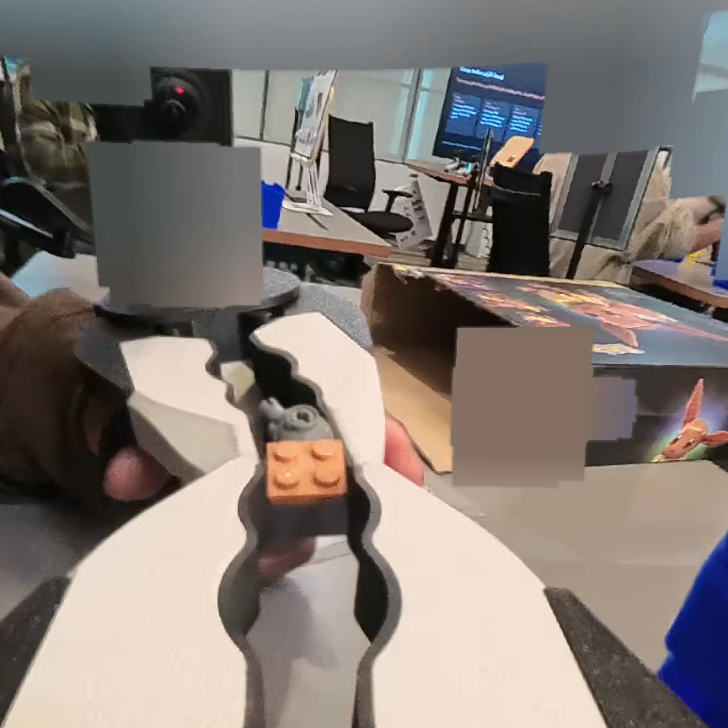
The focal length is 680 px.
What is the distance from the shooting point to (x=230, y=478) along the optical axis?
11.6cm

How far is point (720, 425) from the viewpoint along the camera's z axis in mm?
510

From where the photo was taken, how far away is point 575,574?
336 mm

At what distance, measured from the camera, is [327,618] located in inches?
10.44

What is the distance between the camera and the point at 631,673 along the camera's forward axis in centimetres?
7.9
